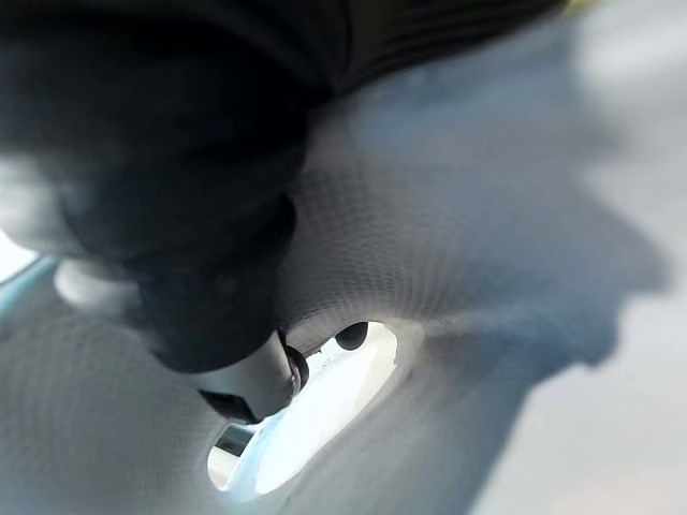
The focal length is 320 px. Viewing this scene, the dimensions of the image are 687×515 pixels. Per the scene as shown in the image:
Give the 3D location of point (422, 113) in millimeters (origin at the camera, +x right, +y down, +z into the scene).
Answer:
(17, -31, 62)

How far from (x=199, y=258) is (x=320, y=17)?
40mm

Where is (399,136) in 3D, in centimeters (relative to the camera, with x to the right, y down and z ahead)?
(1.3, -2.7, 6.5)

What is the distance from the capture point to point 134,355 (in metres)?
0.068

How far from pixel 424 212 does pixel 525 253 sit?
33mm

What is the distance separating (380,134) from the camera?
65 mm

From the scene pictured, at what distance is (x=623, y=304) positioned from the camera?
0.096 metres

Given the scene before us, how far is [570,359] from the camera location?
116 millimetres

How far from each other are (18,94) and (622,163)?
0.105 meters

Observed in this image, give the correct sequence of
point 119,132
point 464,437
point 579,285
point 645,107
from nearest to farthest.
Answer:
1. point 119,132
2. point 645,107
3. point 579,285
4. point 464,437

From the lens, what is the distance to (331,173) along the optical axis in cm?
7.0

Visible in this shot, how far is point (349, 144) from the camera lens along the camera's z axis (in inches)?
2.60

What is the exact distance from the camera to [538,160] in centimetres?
7.0

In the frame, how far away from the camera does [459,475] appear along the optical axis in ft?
0.396

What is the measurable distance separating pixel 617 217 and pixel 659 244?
0.054 feet

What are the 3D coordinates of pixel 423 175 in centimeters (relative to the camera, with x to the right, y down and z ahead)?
(2.0, -2.2, 7.3)

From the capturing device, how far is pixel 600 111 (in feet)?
0.205

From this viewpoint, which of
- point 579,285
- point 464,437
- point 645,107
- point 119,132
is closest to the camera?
point 119,132

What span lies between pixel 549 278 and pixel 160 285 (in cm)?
10.2

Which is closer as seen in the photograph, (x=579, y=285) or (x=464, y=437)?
(x=579, y=285)

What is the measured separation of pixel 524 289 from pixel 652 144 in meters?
0.048

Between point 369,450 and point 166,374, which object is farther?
point 369,450

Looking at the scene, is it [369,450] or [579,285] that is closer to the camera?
[579,285]
